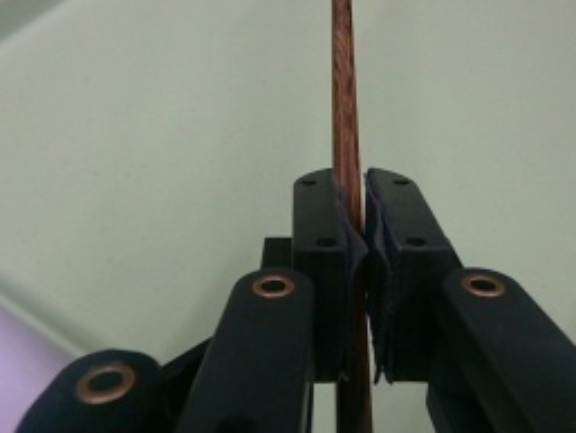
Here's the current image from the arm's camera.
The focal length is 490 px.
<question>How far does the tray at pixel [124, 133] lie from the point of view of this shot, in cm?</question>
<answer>19.2 cm.</answer>
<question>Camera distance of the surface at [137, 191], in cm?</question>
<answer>17.7 cm.</answer>
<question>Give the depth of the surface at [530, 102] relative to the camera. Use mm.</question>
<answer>217 mm.</answer>
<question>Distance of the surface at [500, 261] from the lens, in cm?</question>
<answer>16.9 cm.</answer>
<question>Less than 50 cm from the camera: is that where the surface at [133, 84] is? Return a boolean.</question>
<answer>True</answer>
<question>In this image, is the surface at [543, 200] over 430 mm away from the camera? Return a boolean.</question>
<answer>False</answer>
